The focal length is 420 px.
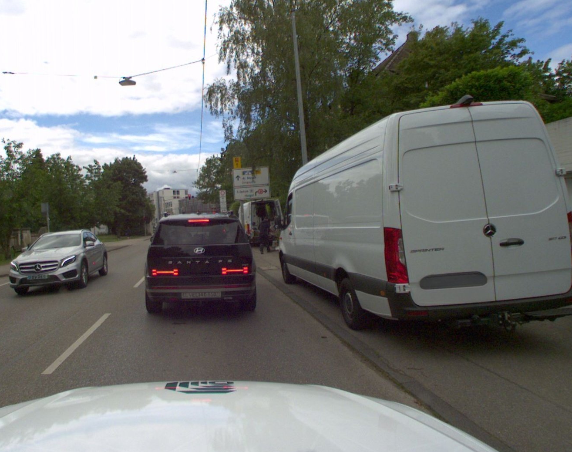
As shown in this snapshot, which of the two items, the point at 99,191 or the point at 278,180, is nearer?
the point at 278,180

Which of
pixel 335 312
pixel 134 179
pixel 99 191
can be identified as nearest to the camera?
pixel 335 312

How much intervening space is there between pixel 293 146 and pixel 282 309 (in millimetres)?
13888

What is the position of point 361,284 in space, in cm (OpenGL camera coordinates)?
(86, -70, -548)

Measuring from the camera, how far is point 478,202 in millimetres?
4873

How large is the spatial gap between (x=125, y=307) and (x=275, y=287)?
372 cm

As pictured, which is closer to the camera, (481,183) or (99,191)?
(481,183)

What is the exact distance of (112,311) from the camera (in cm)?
700

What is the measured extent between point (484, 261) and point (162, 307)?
15.1 ft

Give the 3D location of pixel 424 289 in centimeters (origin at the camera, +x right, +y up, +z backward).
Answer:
(135, -65, -477)

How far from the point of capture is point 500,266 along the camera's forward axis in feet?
16.0

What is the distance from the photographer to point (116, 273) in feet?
42.5

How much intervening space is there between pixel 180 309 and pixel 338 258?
2485 mm

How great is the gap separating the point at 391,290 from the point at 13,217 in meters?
21.7

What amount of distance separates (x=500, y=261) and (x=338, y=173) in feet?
7.31

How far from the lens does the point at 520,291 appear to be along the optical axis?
4957 millimetres

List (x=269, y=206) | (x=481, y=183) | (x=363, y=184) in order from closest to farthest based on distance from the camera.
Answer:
(x=481, y=183) → (x=363, y=184) → (x=269, y=206)

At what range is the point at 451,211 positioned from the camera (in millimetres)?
4820

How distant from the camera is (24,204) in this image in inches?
776

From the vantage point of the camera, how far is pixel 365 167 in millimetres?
5368

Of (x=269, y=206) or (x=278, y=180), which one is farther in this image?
(x=269, y=206)

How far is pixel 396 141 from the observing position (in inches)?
191

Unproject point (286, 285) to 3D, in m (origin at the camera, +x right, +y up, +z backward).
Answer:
(-0.08, -1.34, -9.96)
